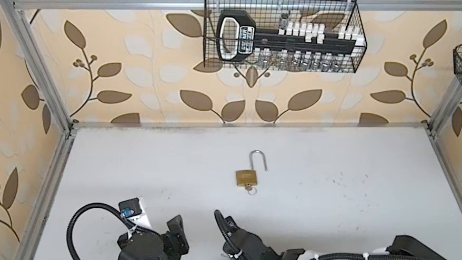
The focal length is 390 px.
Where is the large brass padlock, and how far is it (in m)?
(244, 176), 1.084 m
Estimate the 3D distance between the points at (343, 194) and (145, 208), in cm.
58.0
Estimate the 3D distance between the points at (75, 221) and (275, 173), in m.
0.584
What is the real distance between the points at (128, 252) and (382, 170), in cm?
81.1
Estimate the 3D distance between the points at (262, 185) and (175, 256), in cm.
42.5
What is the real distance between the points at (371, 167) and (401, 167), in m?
0.087
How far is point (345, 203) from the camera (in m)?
1.047
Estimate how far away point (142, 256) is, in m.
0.583
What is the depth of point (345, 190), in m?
1.078
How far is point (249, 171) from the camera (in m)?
1.105
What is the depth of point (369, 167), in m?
1.117
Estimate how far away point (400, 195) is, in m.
1.074
